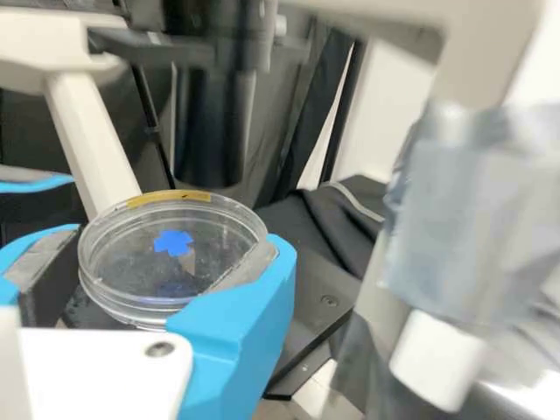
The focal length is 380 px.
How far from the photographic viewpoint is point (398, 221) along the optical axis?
11.9cm

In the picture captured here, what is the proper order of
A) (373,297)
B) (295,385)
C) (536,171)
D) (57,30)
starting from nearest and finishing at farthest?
(536,171), (373,297), (295,385), (57,30)

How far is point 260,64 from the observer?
0.656ft

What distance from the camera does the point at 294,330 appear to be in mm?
241

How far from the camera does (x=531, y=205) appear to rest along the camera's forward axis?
97 mm

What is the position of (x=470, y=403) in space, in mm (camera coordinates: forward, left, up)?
(118, -57, -60)

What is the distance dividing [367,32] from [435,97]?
0.047 meters

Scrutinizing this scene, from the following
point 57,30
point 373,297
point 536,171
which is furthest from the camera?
point 57,30

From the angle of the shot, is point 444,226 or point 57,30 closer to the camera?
point 444,226

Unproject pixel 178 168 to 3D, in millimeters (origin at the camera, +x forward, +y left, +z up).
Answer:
(223, 62, 24)

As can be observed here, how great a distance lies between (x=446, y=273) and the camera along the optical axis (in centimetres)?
10.7

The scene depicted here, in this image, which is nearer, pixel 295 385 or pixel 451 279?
pixel 451 279

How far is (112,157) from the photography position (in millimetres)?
335

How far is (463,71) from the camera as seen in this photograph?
111 mm

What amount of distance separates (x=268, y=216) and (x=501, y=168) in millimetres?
684

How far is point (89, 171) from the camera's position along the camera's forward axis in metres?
0.324

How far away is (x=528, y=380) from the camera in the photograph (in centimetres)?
12.2

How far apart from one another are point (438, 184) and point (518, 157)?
20 mm

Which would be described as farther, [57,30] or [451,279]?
[57,30]

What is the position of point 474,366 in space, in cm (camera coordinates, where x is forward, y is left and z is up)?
(10.6, -5.3, -4.3)

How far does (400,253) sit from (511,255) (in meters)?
0.029

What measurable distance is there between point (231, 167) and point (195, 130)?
2.9 centimetres

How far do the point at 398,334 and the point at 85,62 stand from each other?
0.336 m
